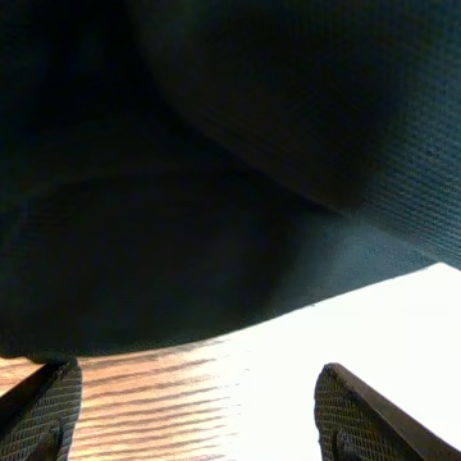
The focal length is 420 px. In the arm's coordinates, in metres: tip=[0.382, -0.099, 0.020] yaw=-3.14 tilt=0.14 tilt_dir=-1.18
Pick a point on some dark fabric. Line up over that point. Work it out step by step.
Dark fabric: at (150, 170)
Going straight down, the gripper lands at: (202, 327)
Gap right in the picture ≈ -0.014 m
Gap up in the picture ≈ 0.043 m
Picture right, in the arm's axes = (cos(yaw), sin(yaw)) = (cos(-3.14), sin(-3.14)) = (-1.000, -0.002)
Picture up, in the arm's axes = (-sin(yaw), cos(yaw)) = (0.002, -1.000)
Move = gap right · picture right + gap up · picture up = -0.014 · (-1.000, -0.002) + 0.043 · (0.002, -1.000) = (0.014, -0.043) m
Target = tip + move = (0.382, -0.099) + (0.014, -0.043) = (0.396, -0.142) m
Length of the move = √(0.014² + (-0.043)²) = 0.045 m
Lined up already (within 0.02 m)? 0.045 ≥ 0.02, so no
